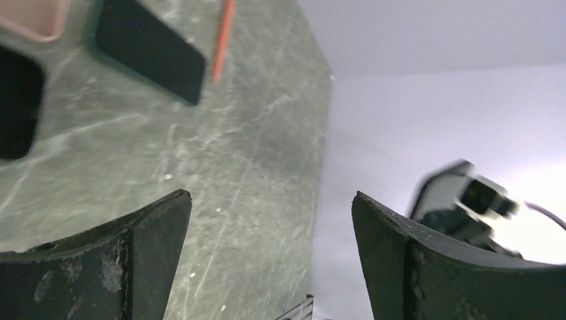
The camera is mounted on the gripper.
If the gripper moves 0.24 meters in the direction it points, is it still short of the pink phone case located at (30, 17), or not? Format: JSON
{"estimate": false}
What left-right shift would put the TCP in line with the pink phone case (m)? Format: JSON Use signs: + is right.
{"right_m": -0.178}
